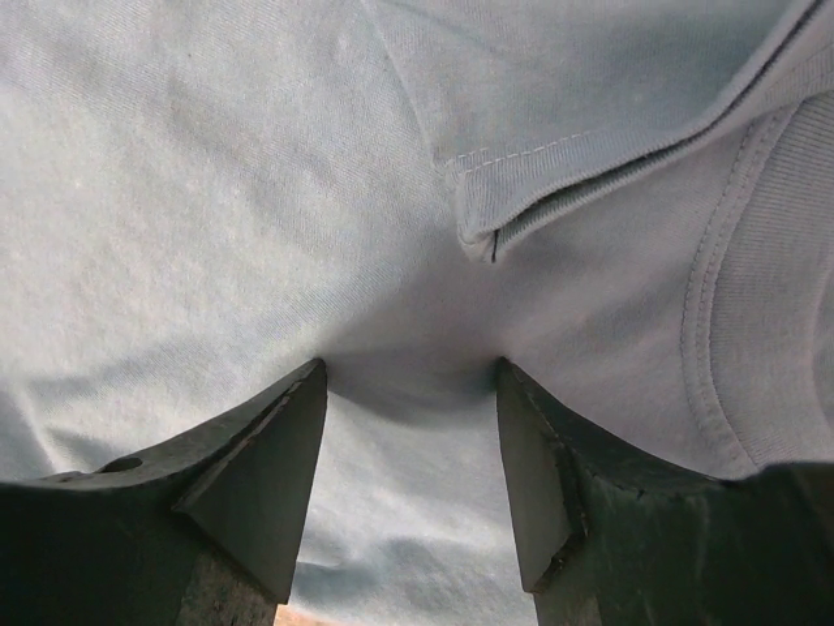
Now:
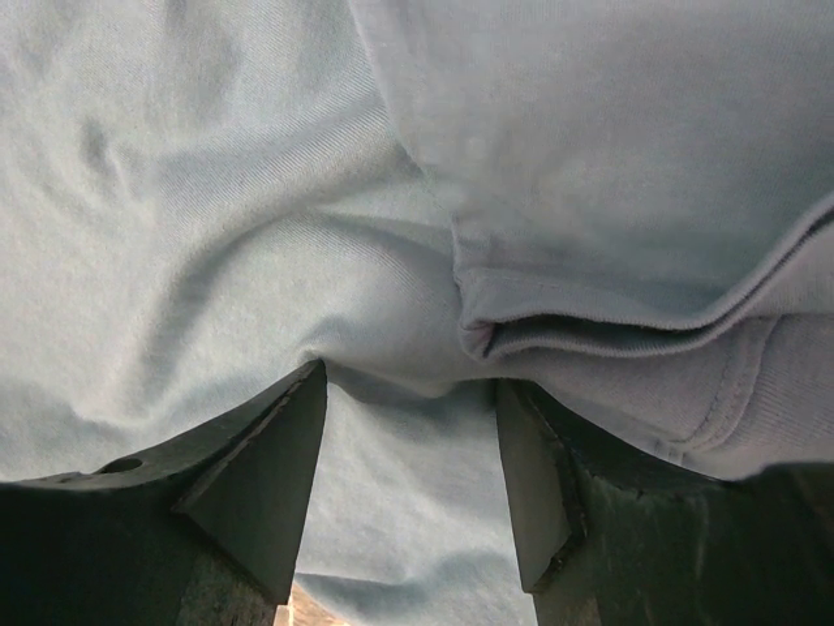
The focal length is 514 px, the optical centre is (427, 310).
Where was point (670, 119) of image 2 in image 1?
out of view
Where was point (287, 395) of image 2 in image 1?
on the gripper
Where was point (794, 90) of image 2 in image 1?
out of view
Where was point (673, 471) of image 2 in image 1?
on the gripper
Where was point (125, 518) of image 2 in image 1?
on the gripper
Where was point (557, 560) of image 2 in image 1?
on the gripper
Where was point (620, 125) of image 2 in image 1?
out of view
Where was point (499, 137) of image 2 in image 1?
out of view
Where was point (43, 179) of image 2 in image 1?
out of view
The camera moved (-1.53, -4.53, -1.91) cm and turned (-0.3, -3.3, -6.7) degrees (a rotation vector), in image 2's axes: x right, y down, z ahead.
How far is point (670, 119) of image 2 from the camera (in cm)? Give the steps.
In image 1: out of view, so can't triangulate
Estimated depth ≈ 10.3 cm
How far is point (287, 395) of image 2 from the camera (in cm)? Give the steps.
In image 1: it moves with the camera, so can't triangulate
Estimated depth ≈ 11.3 cm
